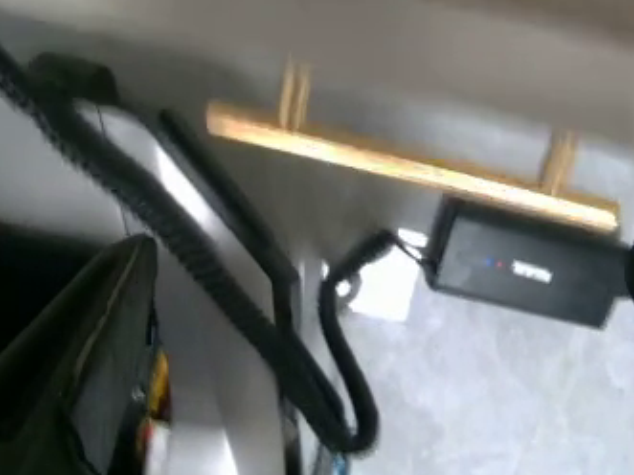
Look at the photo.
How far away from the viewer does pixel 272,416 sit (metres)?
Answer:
0.492 metres, roughly.
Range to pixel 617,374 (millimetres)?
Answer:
Somewhere near 749 millimetres.
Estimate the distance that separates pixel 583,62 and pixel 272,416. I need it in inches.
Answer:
Best guess: 16.4 inches.
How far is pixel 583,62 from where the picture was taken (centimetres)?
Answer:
Approximately 12.7 centimetres.
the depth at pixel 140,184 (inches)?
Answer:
The depth is 15.7 inches.
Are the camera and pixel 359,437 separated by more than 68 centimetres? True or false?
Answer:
false
